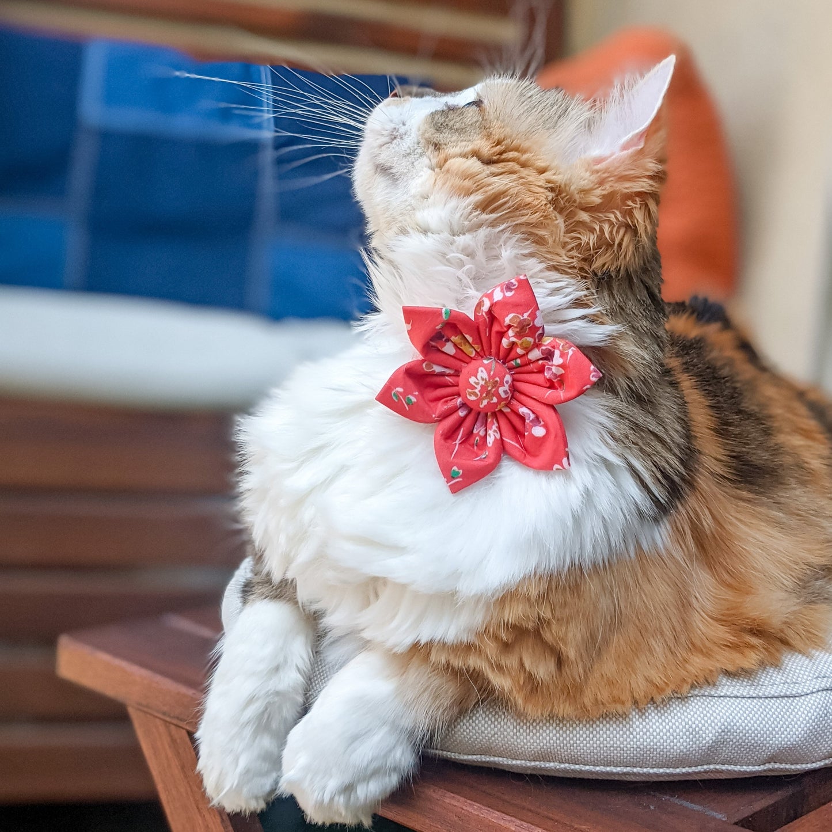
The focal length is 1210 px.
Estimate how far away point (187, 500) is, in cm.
83.9
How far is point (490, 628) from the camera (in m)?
0.45
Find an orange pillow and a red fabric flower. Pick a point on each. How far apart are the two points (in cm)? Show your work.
Orange pillow: pixel (687, 158), depth ~ 91.7 cm
Red fabric flower: pixel (489, 384), depth ~ 45.9 cm
Gap across the image ~ 25.5 cm
Depth gap = 91.7 - 45.9 = 45.8 cm
Distance = sqrt(gap across the image**2 + depth gap**2) = sqrt(25.5**2 + 45.8**2) = 52.4 cm
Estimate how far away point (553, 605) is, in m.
0.45
